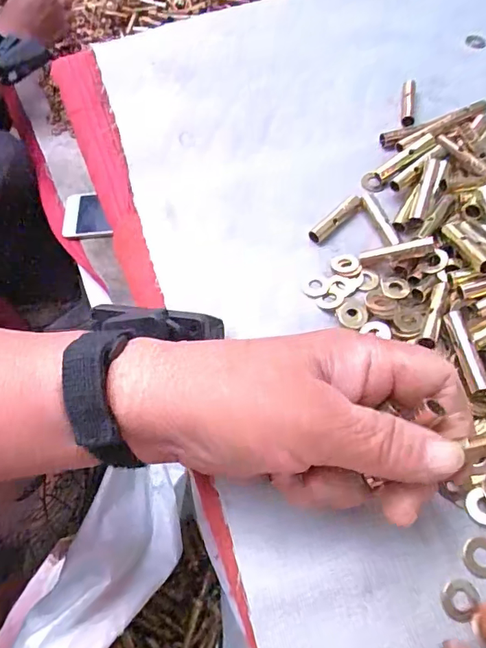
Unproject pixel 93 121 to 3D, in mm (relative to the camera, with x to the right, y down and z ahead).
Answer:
(-116, -156, 375)

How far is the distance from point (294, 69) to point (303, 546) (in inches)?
14.65

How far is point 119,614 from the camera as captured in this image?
34.3 centimetres

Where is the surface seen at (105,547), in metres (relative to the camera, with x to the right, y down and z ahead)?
(-0.103, 0.168, 0.364)

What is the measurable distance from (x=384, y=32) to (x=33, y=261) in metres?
0.559

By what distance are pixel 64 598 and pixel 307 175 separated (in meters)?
0.345

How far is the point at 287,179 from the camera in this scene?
35.5cm

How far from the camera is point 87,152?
1.221ft

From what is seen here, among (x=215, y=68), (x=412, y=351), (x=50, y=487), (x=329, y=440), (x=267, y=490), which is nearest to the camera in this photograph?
(x=329, y=440)

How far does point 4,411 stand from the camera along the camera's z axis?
215 millimetres

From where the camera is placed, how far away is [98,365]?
203 mm

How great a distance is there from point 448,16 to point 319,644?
19.13 inches

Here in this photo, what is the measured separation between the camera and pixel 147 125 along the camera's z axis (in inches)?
14.47

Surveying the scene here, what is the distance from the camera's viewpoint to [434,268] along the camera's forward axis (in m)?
0.286

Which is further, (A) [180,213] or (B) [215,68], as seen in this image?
(B) [215,68]

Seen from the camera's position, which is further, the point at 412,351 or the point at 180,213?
the point at 180,213

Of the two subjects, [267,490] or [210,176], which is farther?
[210,176]

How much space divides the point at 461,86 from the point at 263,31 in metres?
0.175

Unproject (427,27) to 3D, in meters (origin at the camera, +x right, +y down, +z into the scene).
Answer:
(0.161, -0.258, 0.423)

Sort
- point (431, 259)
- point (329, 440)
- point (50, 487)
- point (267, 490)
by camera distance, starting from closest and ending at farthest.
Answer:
point (329, 440) < point (267, 490) < point (431, 259) < point (50, 487)

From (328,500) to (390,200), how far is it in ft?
0.703

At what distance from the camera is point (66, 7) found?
0.757 meters

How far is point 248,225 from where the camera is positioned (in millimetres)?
332
